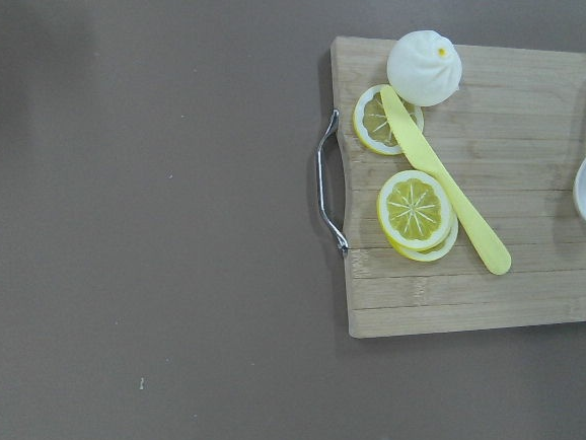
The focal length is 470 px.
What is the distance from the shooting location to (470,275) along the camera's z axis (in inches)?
14.40

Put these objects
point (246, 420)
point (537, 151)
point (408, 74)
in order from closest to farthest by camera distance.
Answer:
point (246, 420) < point (408, 74) < point (537, 151)

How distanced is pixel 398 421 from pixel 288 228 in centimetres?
16.4

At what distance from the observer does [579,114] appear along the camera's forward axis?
0.42 m

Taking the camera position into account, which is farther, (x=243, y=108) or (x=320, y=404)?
(x=243, y=108)

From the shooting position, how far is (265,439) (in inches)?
12.91

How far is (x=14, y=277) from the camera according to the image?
0.32 m

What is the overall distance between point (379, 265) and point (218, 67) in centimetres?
19.8

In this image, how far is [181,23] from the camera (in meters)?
0.37

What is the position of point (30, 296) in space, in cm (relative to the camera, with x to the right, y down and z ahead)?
(-17.5, 5.1, 31.5)

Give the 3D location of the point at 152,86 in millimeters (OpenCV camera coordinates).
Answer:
(-107, -101, 358)

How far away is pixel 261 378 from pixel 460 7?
0.37 metres

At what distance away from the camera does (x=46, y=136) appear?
33.6 cm

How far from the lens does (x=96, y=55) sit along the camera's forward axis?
35.4 cm

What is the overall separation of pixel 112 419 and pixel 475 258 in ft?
0.94

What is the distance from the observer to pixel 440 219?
35.1cm

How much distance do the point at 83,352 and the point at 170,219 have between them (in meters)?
0.10

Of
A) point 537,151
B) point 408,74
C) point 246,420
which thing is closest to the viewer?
point 246,420

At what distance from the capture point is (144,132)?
350mm

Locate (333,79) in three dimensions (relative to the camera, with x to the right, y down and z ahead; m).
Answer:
(0.033, -0.114, 0.381)

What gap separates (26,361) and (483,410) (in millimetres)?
328

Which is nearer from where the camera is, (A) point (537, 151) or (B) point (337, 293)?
(B) point (337, 293)

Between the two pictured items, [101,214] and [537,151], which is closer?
[101,214]
